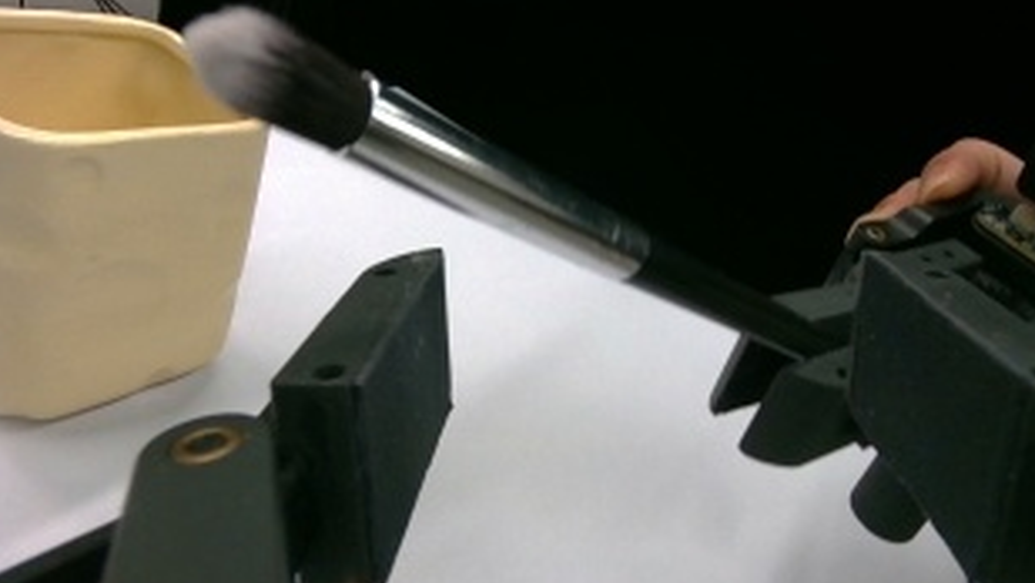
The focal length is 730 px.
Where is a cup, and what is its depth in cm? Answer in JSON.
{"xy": [78, 169], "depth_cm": 18.9}
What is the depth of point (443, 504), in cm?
27.1
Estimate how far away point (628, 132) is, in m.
1.09
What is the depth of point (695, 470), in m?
0.34
